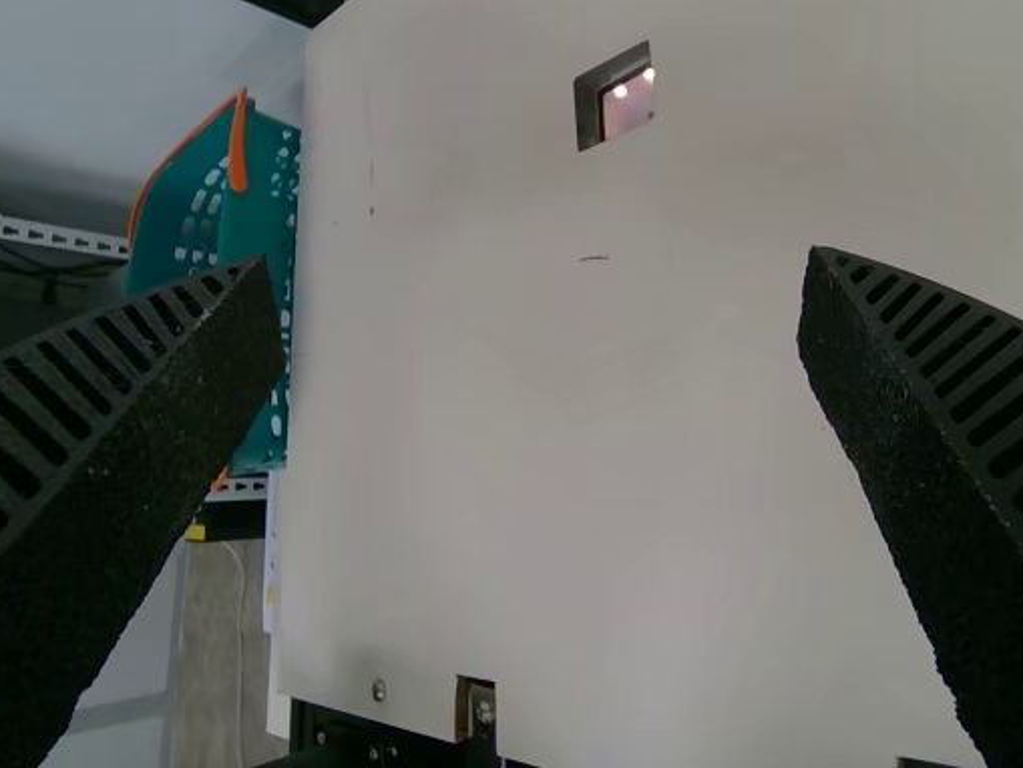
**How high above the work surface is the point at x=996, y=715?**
roughly 25.8 centimeters

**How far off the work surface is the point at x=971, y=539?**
roughly 25.9 centimeters

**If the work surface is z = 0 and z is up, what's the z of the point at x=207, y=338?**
roughly 30.0 centimeters

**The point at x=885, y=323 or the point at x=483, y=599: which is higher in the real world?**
the point at x=885, y=323

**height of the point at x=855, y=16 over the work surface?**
roughly 0.0 centimeters

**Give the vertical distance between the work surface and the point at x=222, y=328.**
roughly 29.7 centimeters

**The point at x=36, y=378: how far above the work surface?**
roughly 31.7 centimeters

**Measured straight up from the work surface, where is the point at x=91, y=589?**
roughly 31.2 centimeters

